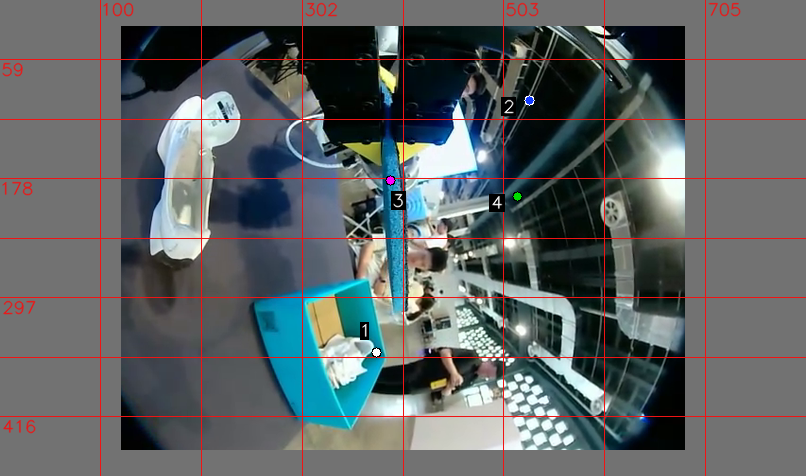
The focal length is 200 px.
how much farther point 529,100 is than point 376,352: 2.93 m
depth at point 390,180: 0.09 m
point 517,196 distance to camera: 5.76 m
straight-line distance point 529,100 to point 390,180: 6.04 m
